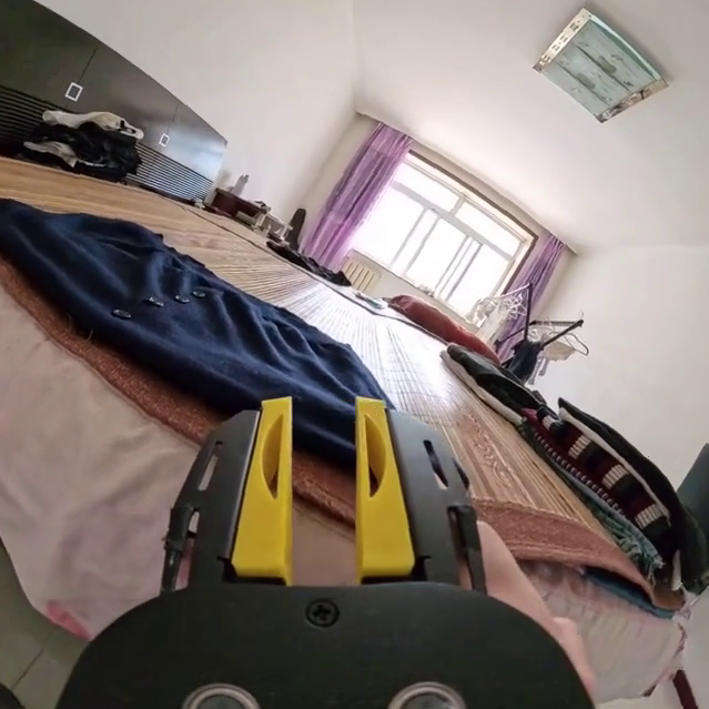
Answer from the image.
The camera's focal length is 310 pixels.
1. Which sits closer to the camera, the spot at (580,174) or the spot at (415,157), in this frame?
The spot at (580,174)
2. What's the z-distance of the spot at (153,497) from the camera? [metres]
Roughly 0.15 m
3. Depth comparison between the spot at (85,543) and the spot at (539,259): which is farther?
The spot at (539,259)
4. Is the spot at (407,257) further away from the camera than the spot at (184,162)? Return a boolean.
True
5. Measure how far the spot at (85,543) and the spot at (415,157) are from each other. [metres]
Roughly 5.56 m
